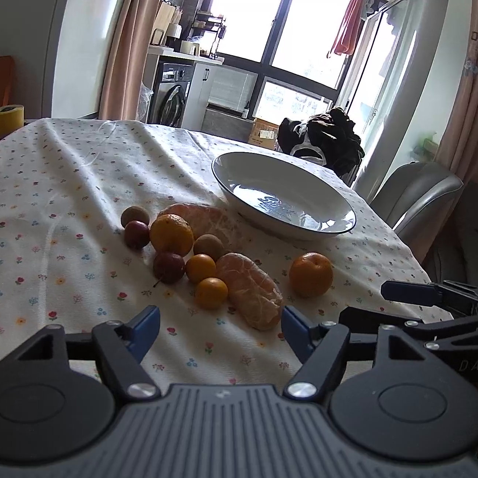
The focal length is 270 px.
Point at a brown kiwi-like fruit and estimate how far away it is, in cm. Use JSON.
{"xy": [209, 244], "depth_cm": 24.5}
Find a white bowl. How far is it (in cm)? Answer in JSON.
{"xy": [279, 196], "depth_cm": 39.9}
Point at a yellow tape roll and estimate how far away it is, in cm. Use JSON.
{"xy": [5, 120], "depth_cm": 34.7}
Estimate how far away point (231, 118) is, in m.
2.647
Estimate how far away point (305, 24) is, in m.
1.963
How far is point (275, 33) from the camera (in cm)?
211.1
